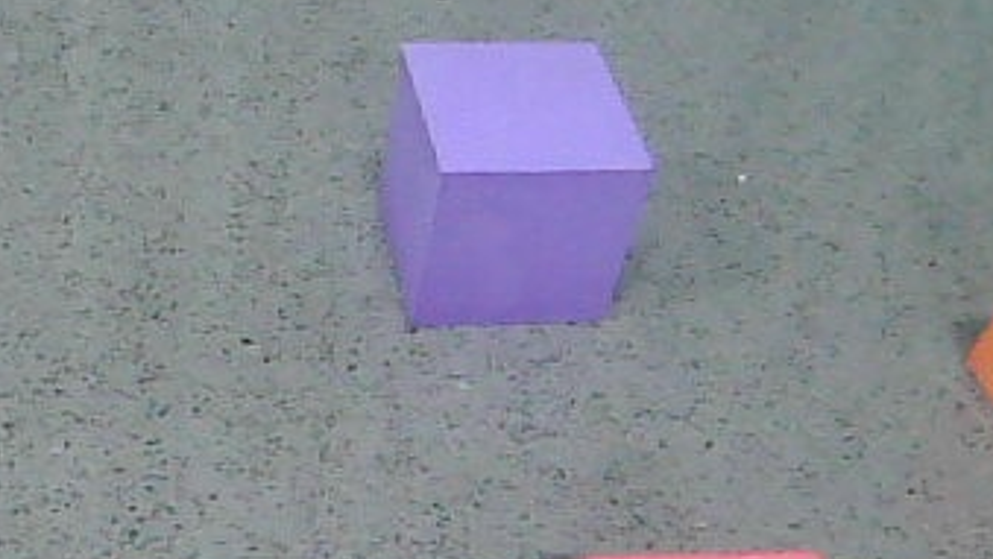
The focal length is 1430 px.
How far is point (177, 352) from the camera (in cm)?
41.1
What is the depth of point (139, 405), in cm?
39.5
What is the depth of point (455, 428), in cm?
39.9
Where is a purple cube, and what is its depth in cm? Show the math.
Location: (517, 162)
Edge pixels: (519, 42), (519, 320)
Size in pixels = 320 - 42 = 278 px
Actual size ≈ 8.3 cm
Distance = focal length × actual size / size in pixels = 1430 × 8.3 / 278 = 42.7 cm
